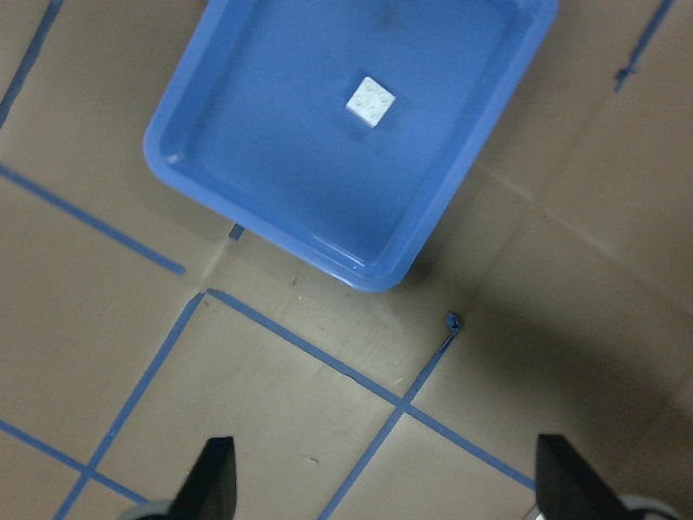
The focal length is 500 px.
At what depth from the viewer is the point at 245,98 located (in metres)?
0.470

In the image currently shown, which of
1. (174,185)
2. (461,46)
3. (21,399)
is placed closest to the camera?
(174,185)

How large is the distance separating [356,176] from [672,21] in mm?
331

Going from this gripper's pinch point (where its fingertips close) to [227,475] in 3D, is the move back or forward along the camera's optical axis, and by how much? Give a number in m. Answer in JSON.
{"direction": "back", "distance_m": 0.024}

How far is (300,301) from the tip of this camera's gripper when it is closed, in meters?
0.350

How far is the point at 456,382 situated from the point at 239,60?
38.2 centimetres

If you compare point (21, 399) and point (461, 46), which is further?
point (21, 399)

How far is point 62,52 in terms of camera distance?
18.03 inches

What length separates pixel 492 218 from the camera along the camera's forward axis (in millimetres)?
496

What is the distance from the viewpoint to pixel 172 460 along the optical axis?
0.528 metres

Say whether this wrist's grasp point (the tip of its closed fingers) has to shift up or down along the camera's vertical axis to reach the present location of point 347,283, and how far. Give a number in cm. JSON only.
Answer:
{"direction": "up", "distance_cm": 3.8}

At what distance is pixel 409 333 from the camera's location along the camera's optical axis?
20.25 inches

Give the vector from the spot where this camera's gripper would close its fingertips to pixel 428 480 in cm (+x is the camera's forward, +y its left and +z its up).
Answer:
(38.2, -7.3, -17.8)

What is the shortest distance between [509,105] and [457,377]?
0.906ft

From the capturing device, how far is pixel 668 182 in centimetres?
49.7

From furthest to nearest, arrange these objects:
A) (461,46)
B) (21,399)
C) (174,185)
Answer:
1. (21,399)
2. (461,46)
3. (174,185)

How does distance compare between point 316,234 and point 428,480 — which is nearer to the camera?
point 316,234

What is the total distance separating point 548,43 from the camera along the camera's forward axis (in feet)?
1.535

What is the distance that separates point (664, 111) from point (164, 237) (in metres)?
0.500

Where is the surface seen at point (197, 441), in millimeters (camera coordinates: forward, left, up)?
(526, 159, -188)

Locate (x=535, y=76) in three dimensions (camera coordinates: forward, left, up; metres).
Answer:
(0.472, -0.175, 0.175)

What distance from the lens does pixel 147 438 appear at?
0.523 m

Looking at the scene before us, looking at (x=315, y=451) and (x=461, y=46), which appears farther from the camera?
(x=315, y=451)

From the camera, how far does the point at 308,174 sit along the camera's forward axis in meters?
0.483

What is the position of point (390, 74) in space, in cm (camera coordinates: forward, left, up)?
(47.0, -3.8, 17.6)

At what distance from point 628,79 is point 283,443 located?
0.499 metres
